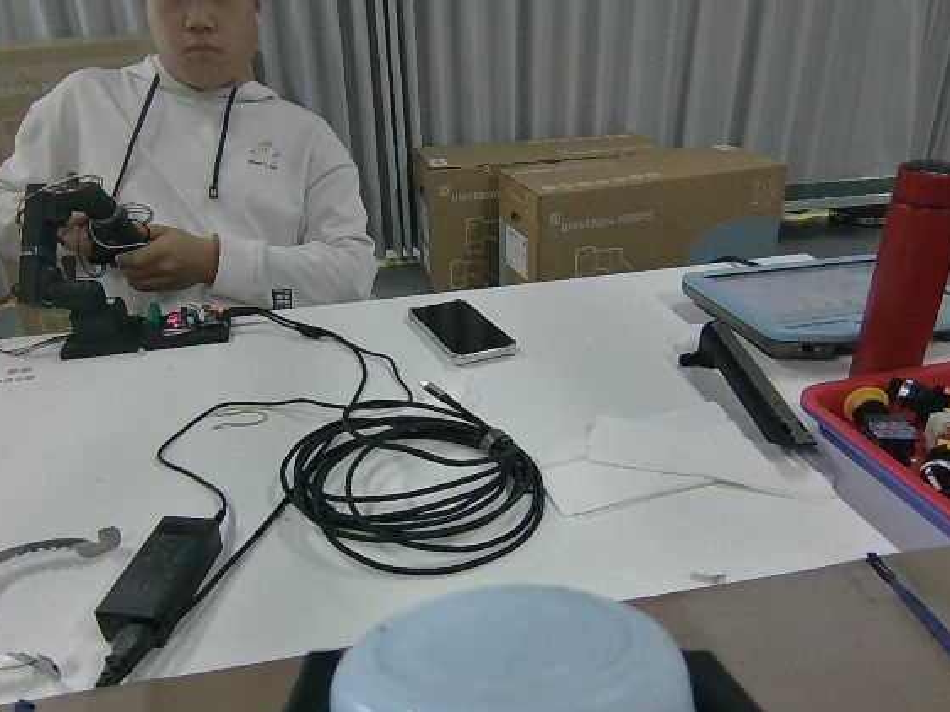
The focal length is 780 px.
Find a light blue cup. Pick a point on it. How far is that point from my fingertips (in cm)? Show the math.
Where the fingertips would meet: at (508, 687), depth ≈ 16.0 cm
Light blue cup: at (517, 695), depth ≈ 11.2 cm
Ahead = object depth − fingertip depth = 11.2 − 16.0 = -4.8 cm
Right of the fingertips ≈ -0.2 cm
Down from the fingertips ≈ -1.6 cm
Distance = √(ahead² + right² + down²) = √((-4.8)² + (-0.2)² + (-1.6)²) = 5.1 cm
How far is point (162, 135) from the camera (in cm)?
123.7
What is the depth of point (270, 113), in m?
1.296
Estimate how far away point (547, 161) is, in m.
2.811
